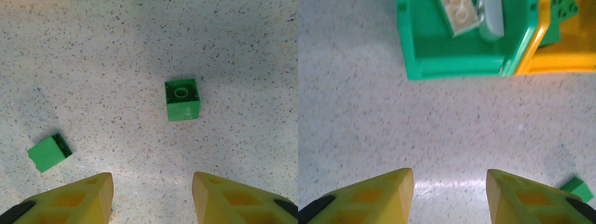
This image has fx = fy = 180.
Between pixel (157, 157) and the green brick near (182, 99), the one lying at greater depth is pixel (157, 157).
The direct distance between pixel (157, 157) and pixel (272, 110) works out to 13.5 centimeters.
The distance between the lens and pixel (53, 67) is 21.0 centimeters.
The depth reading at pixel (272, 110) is 19.3 centimeters.
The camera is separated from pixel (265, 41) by 18.4 centimeters.
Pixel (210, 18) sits 18.6 centimeters from the camera.
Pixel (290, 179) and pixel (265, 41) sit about 15.3 centimeters from each other.
